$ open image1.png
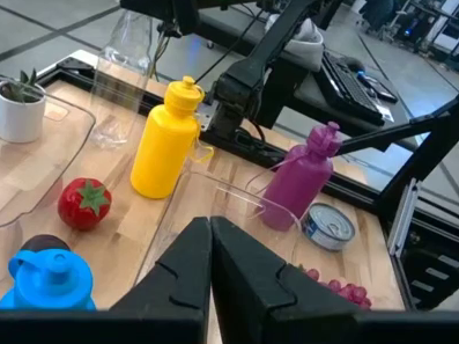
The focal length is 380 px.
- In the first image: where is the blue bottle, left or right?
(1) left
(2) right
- (1)
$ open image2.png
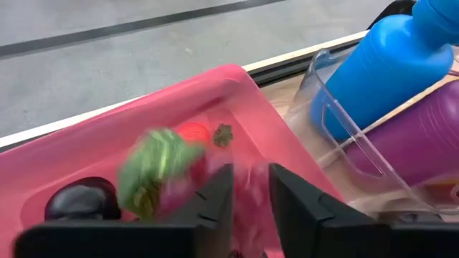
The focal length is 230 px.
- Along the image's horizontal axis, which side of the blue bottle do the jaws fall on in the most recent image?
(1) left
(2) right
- (1)
